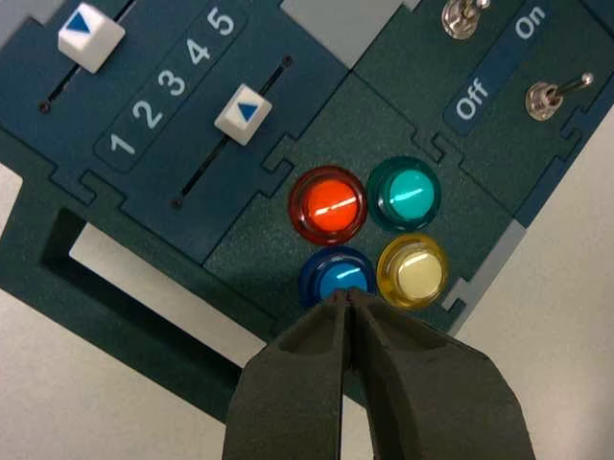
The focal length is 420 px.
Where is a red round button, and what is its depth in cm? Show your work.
Position in the image: (328, 210)
Edge pixels: (327, 166), (327, 243)
Span in pixels = 243 − 166 = 77 px
Real span ≈ 3.2 cm
Depth = focal length × real span ÷ span in pixels = 420 × 3.2 ÷ 77 = 17.5 cm
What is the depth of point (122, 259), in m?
0.240
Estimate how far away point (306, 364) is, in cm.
8.2
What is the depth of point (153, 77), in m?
0.160
